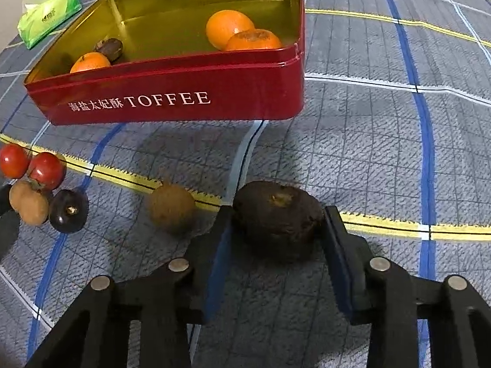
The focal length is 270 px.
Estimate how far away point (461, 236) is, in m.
0.11
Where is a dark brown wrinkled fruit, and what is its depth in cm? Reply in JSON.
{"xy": [279, 229], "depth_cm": 10.1}
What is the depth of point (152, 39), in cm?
24.5
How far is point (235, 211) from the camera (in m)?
0.11
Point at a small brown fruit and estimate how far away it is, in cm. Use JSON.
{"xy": [171, 208], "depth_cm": 11.6}
